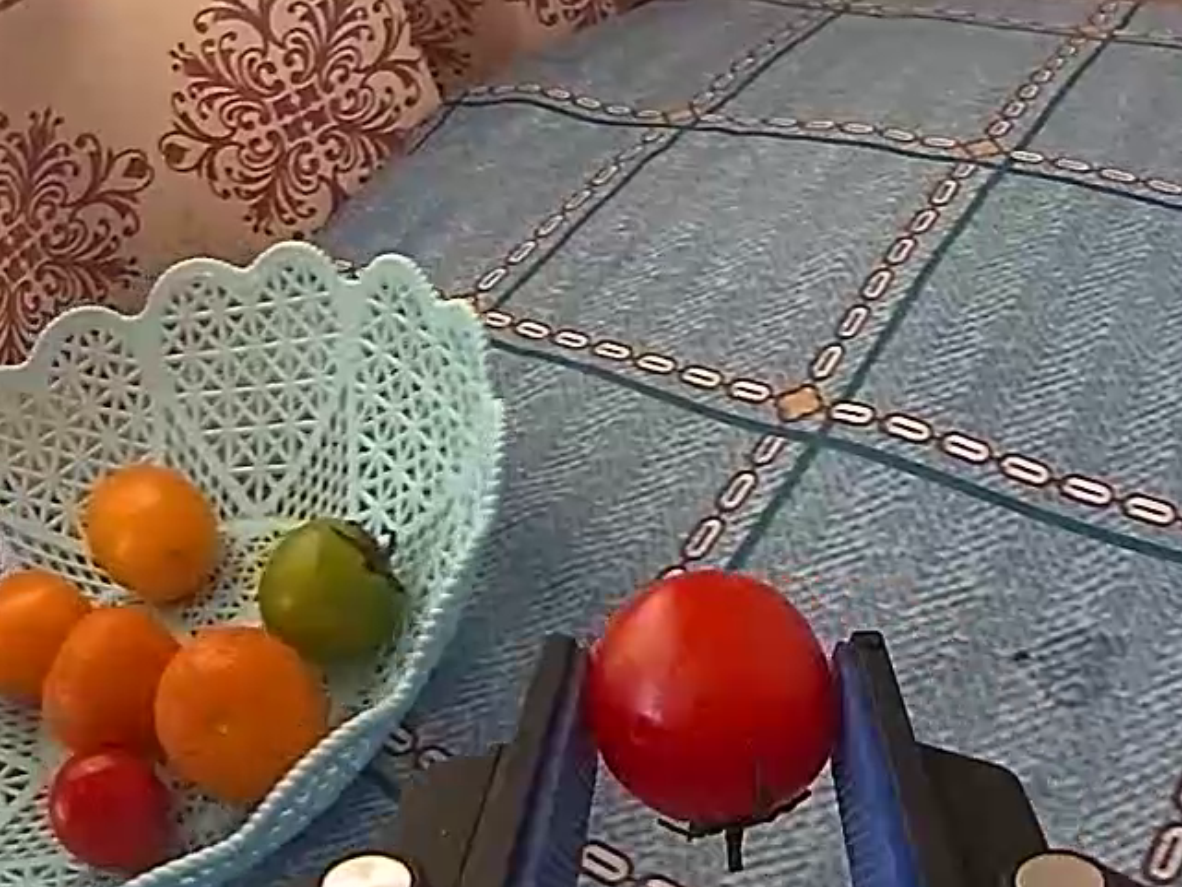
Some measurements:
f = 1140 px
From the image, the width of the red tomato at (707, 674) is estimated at twenty-five millimetres.
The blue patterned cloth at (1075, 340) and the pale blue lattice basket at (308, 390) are two hundred fifteen millimetres apart.
